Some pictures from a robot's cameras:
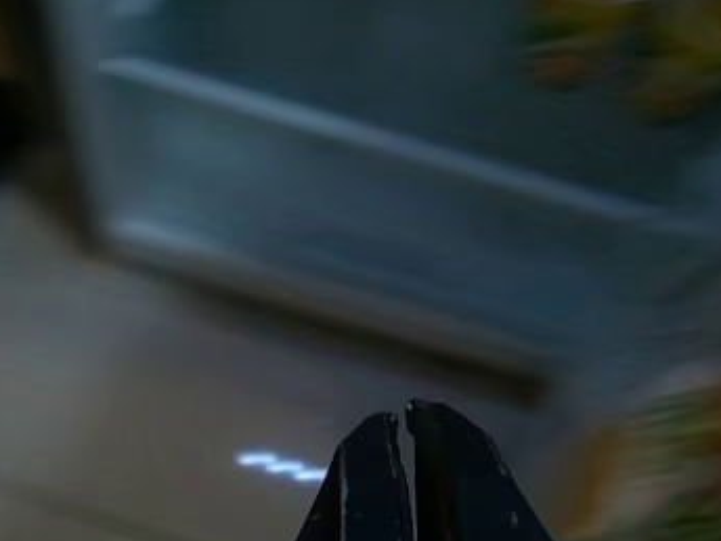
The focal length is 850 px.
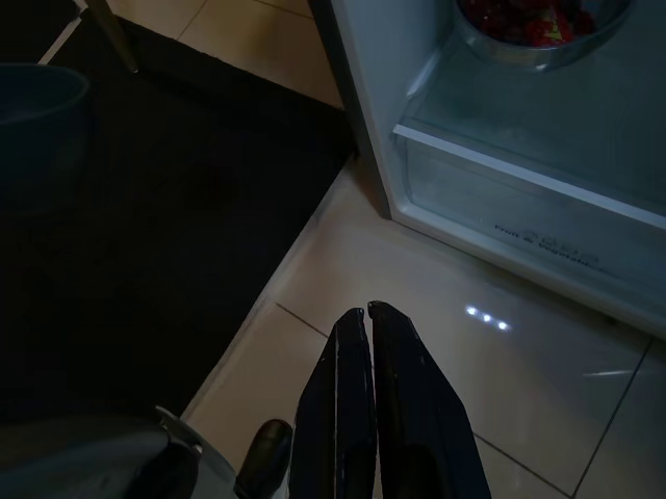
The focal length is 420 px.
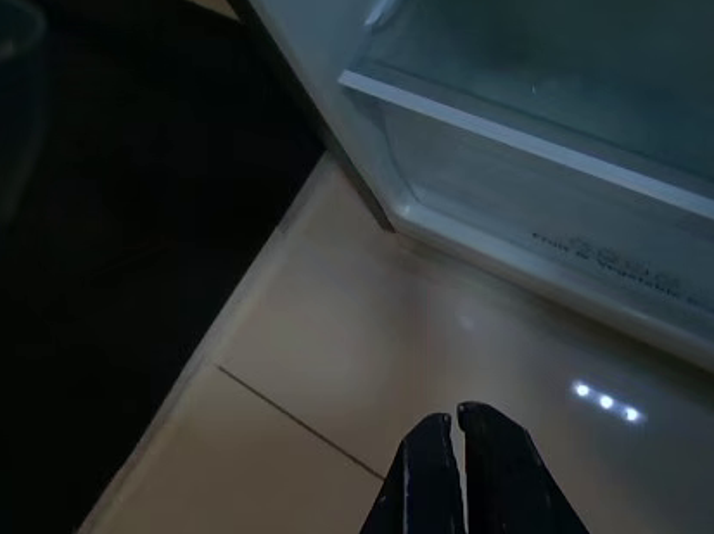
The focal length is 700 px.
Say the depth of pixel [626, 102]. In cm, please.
46.6
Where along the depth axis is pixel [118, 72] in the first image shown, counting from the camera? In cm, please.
57.8
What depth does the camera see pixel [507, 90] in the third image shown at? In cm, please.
49.8
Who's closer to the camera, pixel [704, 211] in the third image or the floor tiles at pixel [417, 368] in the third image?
pixel [704, 211] in the third image
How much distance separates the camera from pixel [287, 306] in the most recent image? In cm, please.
81.0
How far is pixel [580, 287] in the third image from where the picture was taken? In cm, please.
62.6
